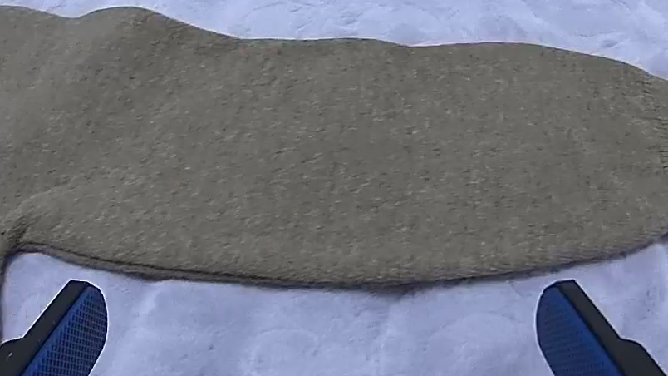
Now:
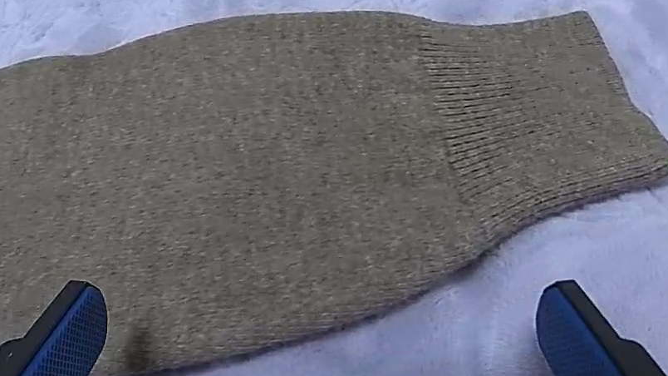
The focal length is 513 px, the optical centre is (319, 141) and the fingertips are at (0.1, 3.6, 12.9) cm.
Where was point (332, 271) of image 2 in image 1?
[610, 218]
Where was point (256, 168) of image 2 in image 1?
[560, 148]
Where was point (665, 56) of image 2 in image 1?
out of view
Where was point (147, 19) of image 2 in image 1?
[447, 29]
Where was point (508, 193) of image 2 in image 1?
out of view
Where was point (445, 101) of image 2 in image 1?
[659, 127]
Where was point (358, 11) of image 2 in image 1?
[606, 58]
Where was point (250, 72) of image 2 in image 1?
[546, 85]
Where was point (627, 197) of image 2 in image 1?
out of view
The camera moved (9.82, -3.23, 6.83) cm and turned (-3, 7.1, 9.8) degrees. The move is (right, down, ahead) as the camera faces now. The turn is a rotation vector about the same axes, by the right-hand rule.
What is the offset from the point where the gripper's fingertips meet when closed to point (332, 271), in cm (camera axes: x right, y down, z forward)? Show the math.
In image 1: (610, 218)
Lens distortion: too large to triangulate
Depth by eye: about 13.8 cm
Right of the camera = (x - centre x) * depth / focal length = (332 - 319) * 13.8 / 513 = 0.3 cm
Down from the camera = (y - centre y) * depth / focal length = (271 - 141) * 13.8 / 513 = 3.5 cm
Offset = (right, down, depth) - fingertips = (0.3, 3.5, 13.8) - (0.1, 3.6, 12.9) = (0.2, -0.1, 0.9) cm
Is that point where the fingertips would close? maybe
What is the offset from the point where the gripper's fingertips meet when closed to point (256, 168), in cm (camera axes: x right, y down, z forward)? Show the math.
In image 1: (560, 148)
Lens distortion: too large to triangulate
Depth by eye: about 15.6 cm
Right of the camera = (x - centre x) * depth / focal length = (256 - 319) * 15.6 / 513 = -1.9 cm
Down from the camera = (y - centre y) * depth / focal length = (168 - 141) * 15.6 / 513 = 0.8 cm
Offset = (right, down, depth) - fingertips = (-1.9, 0.8, 15.6) - (0.1, 3.6, 12.9) = (-2.0, -2.8, 2.7) cm
Is that point where the fingertips would close? no
